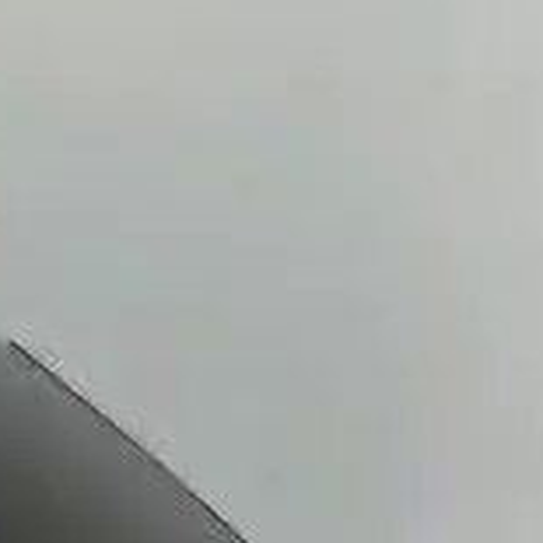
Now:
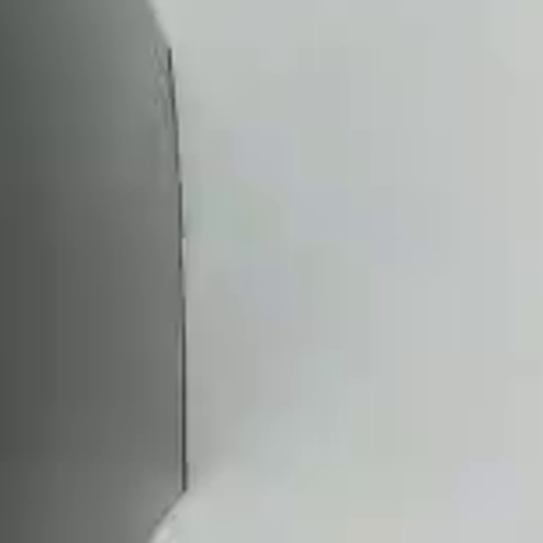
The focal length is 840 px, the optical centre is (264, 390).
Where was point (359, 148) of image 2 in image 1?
[222, 412]
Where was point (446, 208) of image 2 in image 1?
[318, 453]
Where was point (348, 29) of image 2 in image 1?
[190, 301]
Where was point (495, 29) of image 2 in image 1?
[329, 274]
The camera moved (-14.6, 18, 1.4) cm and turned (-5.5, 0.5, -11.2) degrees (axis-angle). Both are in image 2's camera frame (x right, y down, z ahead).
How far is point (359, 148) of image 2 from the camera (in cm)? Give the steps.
Match in image 1: (222, 412)
Lens distortion: small
With the camera's turn undone = (222, 412) rotated by (5.5, -0.5, 11.2) degrees = (219, 322)
Shift in y = 322 − 148 = 174 px
Pixels from centre = 322 − 390 = -68 px
Depth = (focal length × move down − pixels from centre × move ahead) / shift = (840 × 18 − (-68) × 1.4) / 174 = (15120 − (-95.2)) / 174 = 15215.2 / 174 = 87.4 cm
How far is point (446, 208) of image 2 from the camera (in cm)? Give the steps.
Match in image 1: (318, 453)
Lens distortion: small
With the camera's turn undone = (318, 453) rotated by (5.5, -0.5, 11.2) degrees = (305, 381)
Shift in y = 381 − 208 = 173 px
Pixels from centre = 381 − 390 = -9 px
Depth = (focal length × move down − pixels from centre × move ahead) / shift = (840 × 18 − (-9) × 1.4) / 173 = (15120 − (-12.6)) / 173 = 15132.6 / 173 = 87.5 cm
